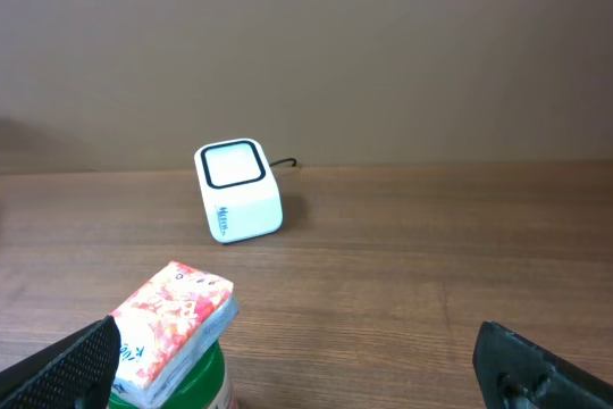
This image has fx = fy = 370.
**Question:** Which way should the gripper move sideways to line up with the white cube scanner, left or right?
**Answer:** left

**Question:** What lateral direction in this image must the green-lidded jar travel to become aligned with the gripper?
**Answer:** right

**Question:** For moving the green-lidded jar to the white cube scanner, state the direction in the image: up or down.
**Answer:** up

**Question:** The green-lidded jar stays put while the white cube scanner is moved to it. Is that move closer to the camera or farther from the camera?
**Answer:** closer

